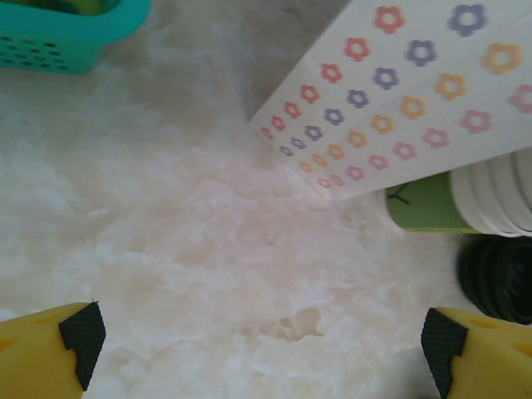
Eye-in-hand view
Operator: The teal basket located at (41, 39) sideways from the fingers: how far (metres)?
Robot: 0.107 m to the left.
Operator: Could you estimate how far the teal basket is from the camera (metres)?
Robot: 0.156 m.
